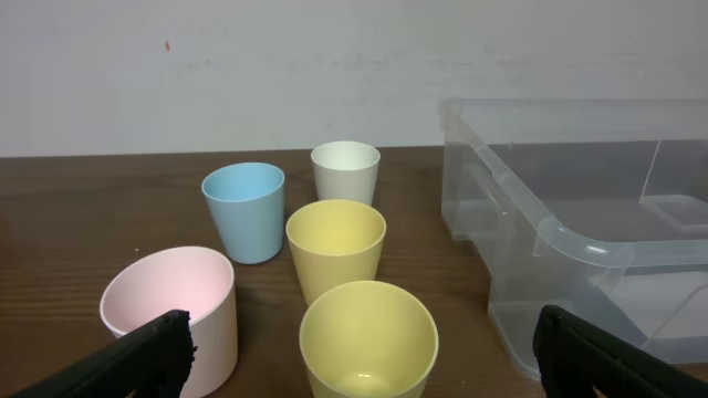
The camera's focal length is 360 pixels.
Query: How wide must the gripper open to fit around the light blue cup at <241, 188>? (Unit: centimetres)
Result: Roughly 6.6 centimetres.
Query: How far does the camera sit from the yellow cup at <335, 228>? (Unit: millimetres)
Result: Roughly 318 millimetres.
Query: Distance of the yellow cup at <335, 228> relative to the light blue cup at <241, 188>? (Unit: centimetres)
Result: Roughly 11.4 centimetres.
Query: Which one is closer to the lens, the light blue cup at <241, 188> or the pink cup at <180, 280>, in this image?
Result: The pink cup.
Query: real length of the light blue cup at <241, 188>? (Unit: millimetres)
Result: Roughly 98 millimetres.
